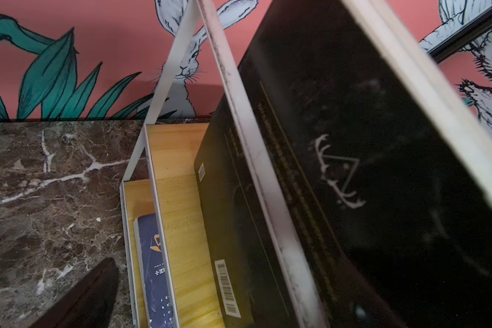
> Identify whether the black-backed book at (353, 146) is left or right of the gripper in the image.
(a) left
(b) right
b
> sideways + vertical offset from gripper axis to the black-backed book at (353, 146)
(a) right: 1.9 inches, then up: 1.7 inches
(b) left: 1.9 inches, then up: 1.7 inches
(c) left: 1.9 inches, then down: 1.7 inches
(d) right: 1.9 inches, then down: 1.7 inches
a
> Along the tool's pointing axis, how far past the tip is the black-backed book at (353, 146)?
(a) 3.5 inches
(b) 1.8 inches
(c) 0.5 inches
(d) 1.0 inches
c
